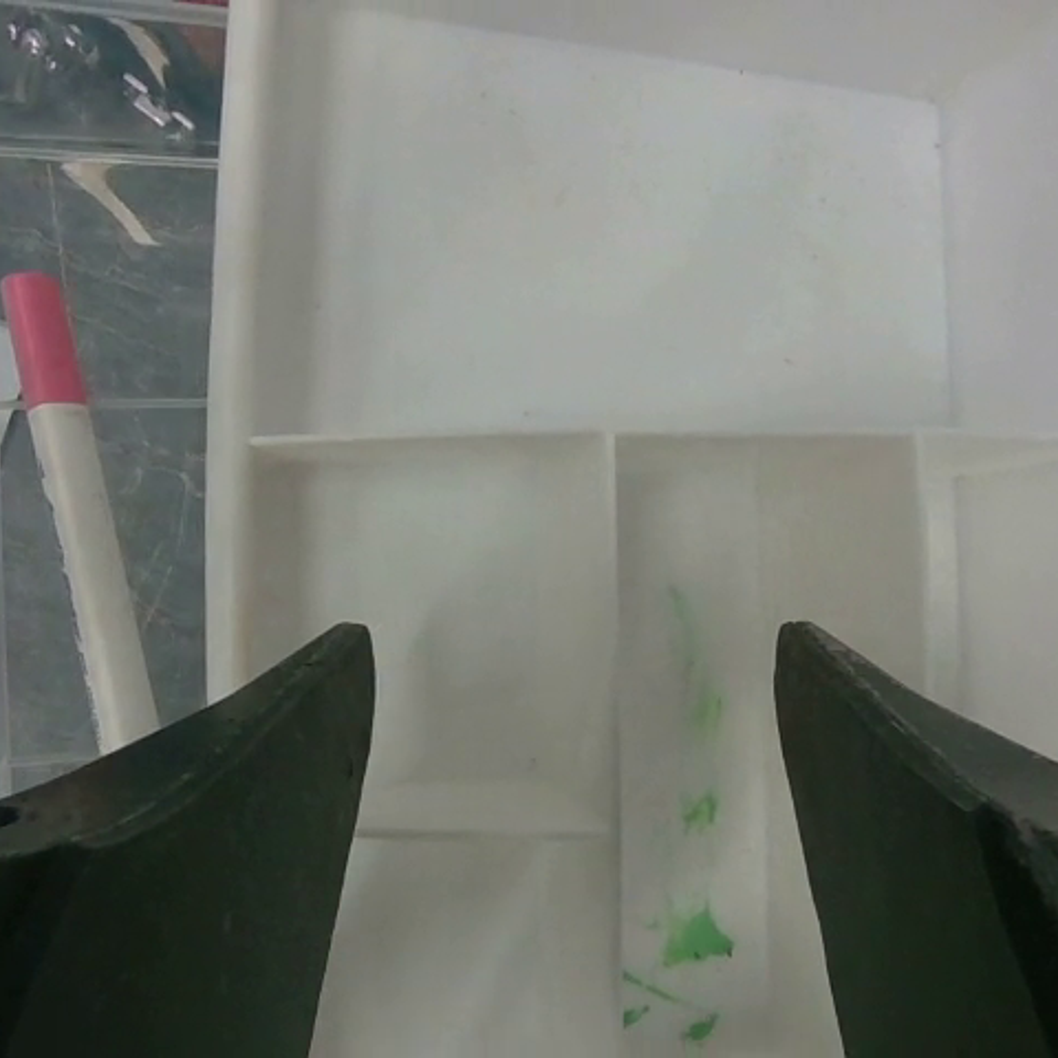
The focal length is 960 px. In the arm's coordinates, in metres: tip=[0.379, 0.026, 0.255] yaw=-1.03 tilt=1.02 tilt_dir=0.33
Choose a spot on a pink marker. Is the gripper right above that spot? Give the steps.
Pink marker: at (34, 296)
Going straight down, the gripper lands at: (515, 636)
Gap right in the image ≈ -0.099 m
Gap up in the image ≈ 0.077 m
Image right, in the arm's axes = (cos(yaw), sin(yaw)) = (cos(-1.03), sin(-1.03)) = (0.515, -0.857)
Image up, in the arm's axes = (-sin(yaw), cos(yaw)) = (0.857, 0.515)
Move = gap right · image right + gap up · image up = -0.099 · (0.515, -0.857) + 0.077 · (0.857, 0.515) = (0.015, 0.124) m
Target = tip + move = (0.379, 0.026) + (0.015, 0.124) = (0.394, 0.150) m
Length of the move = √(0.015² + 0.124²) = 0.125 m
Lined up (within 0.02 m)? 0.125 ≥ 0.02, so no
